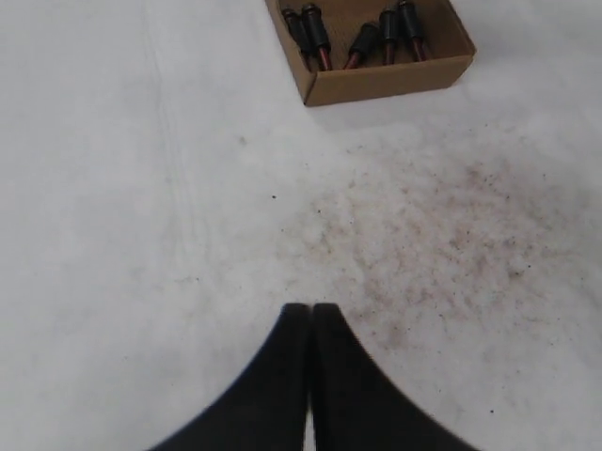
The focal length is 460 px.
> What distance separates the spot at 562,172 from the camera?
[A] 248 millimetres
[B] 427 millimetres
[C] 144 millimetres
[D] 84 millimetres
B
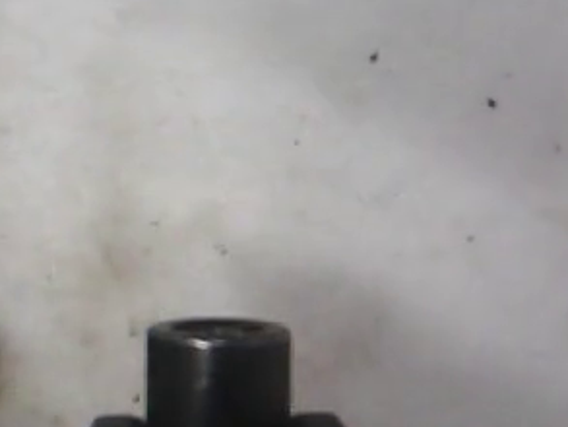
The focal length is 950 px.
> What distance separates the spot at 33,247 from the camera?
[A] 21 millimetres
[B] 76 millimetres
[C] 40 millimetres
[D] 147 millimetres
D
